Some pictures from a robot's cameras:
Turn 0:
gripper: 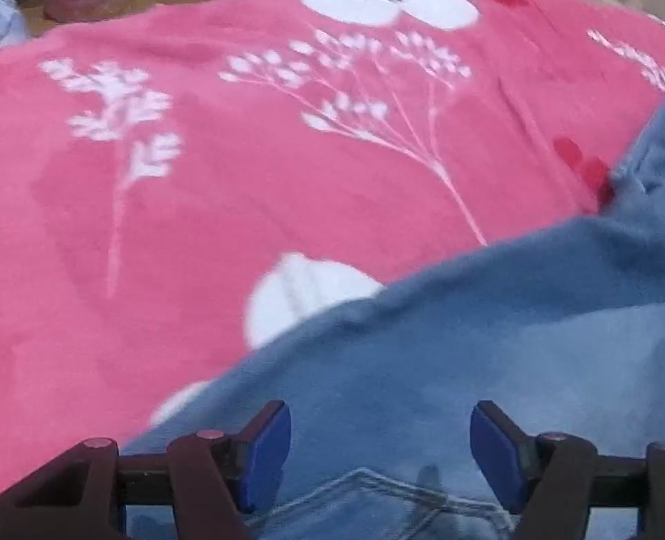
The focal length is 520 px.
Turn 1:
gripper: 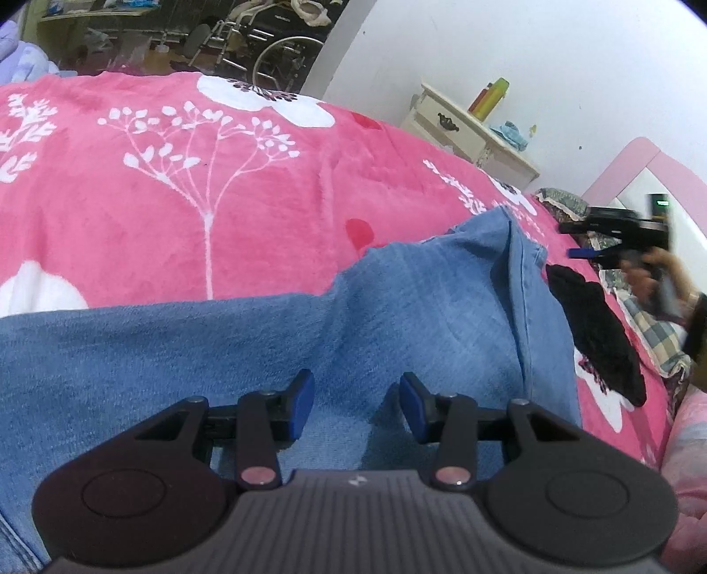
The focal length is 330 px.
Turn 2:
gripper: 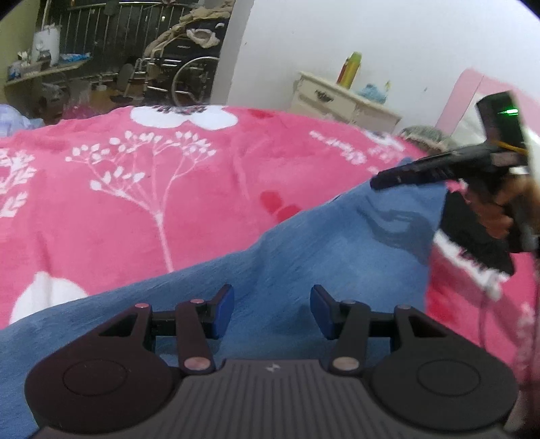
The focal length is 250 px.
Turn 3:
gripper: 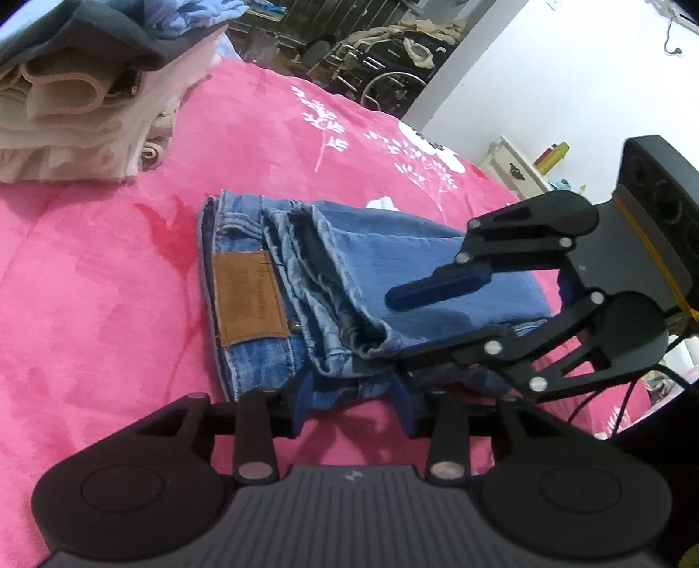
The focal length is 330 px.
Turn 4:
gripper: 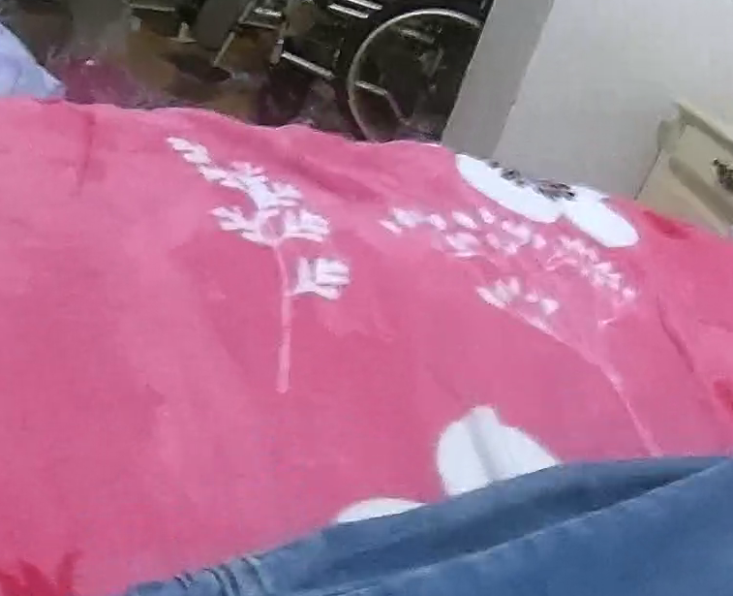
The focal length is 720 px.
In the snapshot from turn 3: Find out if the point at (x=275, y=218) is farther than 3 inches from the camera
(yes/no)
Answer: yes
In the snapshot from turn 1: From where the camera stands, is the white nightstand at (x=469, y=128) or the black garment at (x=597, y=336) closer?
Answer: black garment
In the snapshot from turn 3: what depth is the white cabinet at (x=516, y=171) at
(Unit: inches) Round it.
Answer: 58
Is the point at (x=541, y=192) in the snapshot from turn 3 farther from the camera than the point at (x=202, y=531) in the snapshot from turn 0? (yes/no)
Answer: yes
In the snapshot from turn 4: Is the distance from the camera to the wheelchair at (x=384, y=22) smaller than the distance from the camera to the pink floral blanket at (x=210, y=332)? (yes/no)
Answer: no
